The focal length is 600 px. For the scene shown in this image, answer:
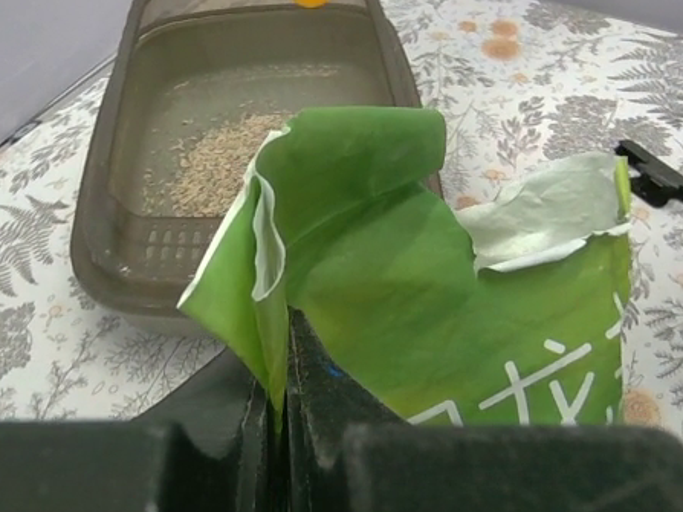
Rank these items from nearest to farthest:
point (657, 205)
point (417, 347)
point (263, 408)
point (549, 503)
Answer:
point (549, 503) < point (263, 408) < point (417, 347) < point (657, 205)

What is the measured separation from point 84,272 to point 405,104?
258mm

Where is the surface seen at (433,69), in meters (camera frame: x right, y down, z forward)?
(0.094, -0.194, 0.630)

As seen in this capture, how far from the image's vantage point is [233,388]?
0.091 metres

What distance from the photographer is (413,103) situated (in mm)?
460

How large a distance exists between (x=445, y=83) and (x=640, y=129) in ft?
0.602

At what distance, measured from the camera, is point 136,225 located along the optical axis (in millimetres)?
394

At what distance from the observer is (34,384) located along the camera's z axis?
16.18 inches

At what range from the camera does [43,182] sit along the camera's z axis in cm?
53.8

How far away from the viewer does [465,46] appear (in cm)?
65.5

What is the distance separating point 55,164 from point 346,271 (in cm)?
48.1

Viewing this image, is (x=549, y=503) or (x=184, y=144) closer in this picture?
(x=549, y=503)

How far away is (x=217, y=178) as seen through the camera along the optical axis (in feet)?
1.718

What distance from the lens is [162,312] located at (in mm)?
372

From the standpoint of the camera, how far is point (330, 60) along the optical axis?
2.026 feet

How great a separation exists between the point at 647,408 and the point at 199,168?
39.3cm

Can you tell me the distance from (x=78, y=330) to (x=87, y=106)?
0.931 ft

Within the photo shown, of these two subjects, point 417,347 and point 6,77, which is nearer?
point 417,347

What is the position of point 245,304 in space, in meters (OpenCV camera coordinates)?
(-0.016, 0.008, 0.098)

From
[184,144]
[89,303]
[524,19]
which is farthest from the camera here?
[524,19]

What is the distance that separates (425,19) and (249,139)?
0.282 metres

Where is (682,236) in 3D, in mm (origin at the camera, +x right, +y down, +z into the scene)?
(264, -16, 489)

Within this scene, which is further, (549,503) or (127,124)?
(127,124)
